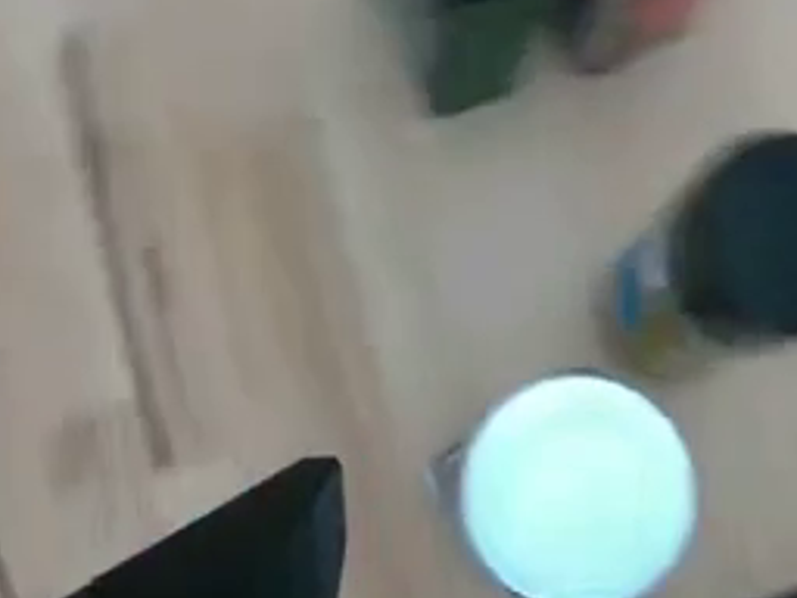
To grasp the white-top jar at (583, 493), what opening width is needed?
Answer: Measured across, the white-top jar at (583, 493) comes to 4.6cm.
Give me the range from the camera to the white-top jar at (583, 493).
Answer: Looking through the camera, the white-top jar at (583, 493) is about 19.3cm away.
